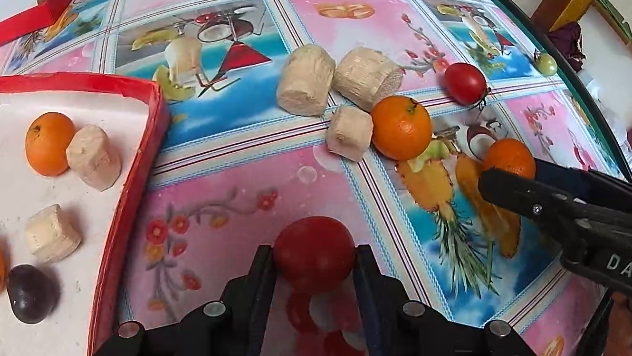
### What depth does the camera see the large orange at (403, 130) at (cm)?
14.0 cm

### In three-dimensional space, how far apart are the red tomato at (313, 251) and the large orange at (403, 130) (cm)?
7.6 cm

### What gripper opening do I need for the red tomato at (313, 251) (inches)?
1.2 in

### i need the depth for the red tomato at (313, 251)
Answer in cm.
10.4 cm

